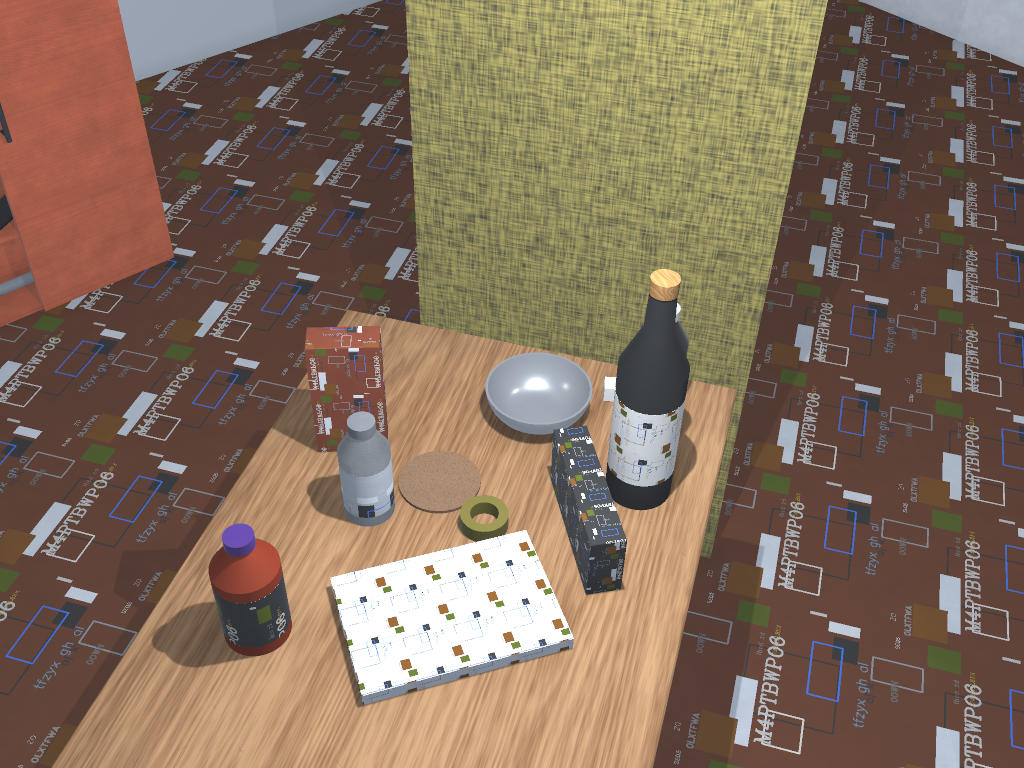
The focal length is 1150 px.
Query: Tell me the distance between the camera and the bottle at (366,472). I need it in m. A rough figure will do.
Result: 1.2
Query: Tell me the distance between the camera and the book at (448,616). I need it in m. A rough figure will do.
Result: 1.2
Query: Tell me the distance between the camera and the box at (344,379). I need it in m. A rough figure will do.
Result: 1.3
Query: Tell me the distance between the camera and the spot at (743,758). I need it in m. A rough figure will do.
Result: 1.8
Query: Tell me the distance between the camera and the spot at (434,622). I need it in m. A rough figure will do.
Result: 1.2
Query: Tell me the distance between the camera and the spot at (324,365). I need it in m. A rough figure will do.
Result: 1.3
